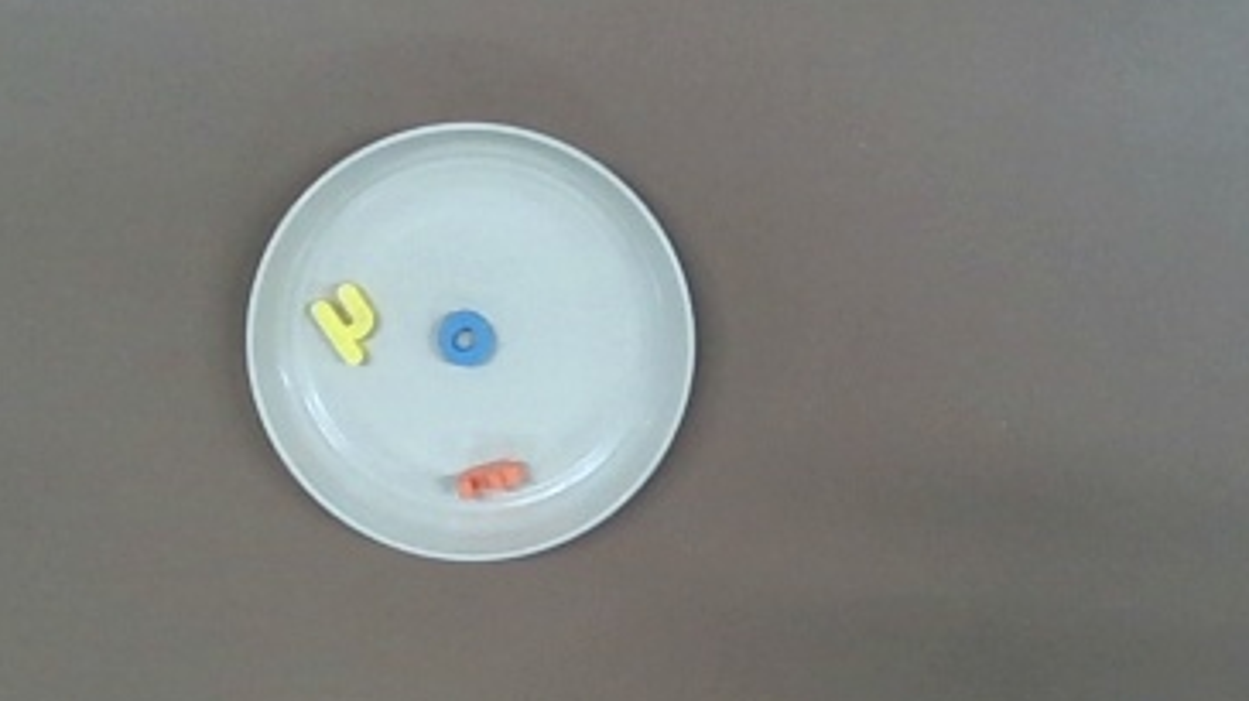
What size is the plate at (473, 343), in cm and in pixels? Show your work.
Real span ≈ 19.9 cm
Edge pixels: (248, 341), (692, 341)
Span in pixels = 692 - 248 = 444 px
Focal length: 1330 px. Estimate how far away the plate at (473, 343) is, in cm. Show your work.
Depth = focal length · real span / span in pixels = 1330 · 19.9 / 444 = 59.6 cm
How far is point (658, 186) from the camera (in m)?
0.604
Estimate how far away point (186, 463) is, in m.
0.622
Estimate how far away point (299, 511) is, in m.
0.627
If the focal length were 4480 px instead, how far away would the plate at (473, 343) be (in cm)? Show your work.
Depth = focal length · real span / span in pixels = 4480 · 19.9 / 444 = 200.8 cm
